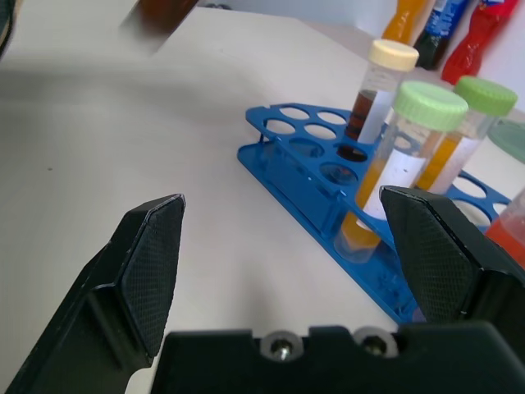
I'm curious how wide the cream cap at pixel (389, 53) is. Tell me briefly. Looks like 3.3 cm.
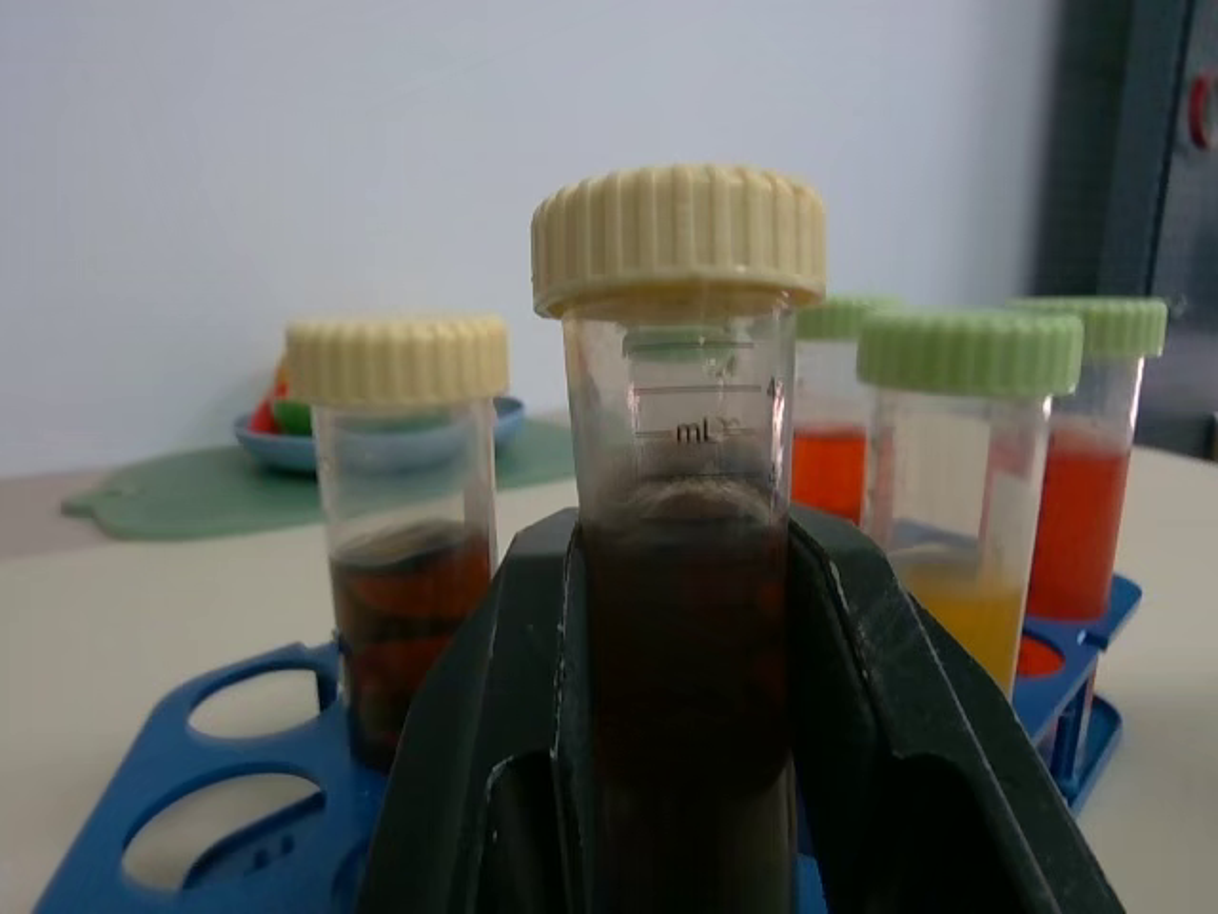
I'm curious how wide the pale green ribbed cap at pixel (971, 353) is. Tell me briefly. Looks like 1.3 cm.
